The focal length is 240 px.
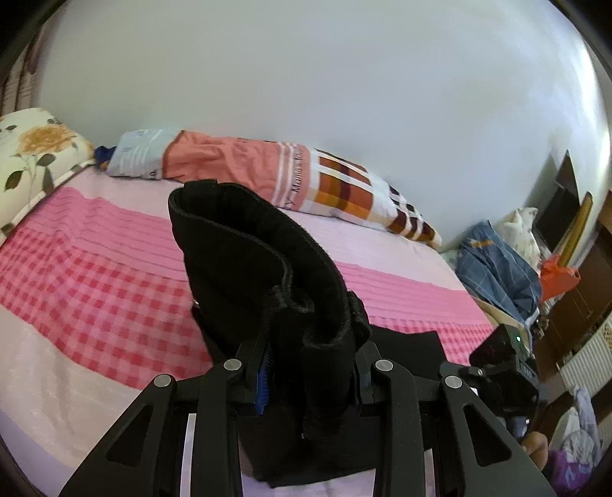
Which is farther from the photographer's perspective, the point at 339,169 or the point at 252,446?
the point at 339,169

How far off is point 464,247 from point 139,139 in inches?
48.82

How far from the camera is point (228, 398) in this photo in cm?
6.1

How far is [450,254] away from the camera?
0.944 m

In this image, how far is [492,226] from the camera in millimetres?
924

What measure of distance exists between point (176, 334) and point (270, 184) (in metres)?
0.381

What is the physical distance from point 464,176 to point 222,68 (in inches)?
35.89

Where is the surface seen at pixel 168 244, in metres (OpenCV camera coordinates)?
(-0.219, -0.021, 0.327)

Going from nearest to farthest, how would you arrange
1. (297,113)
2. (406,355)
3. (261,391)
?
(261,391) → (406,355) → (297,113)

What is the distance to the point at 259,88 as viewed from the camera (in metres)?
0.482

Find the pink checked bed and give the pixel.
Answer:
(95, 290)

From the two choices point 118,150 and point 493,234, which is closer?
point 118,150

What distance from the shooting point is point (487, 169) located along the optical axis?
72.3 centimetres

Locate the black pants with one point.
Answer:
[264, 274]

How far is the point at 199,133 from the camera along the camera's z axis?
51.1 cm

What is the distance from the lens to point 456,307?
52.2 cm

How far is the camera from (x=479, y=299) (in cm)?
69.6

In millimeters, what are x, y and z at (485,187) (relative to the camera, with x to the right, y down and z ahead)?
(788, -309, 779)

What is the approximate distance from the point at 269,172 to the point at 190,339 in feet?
1.298
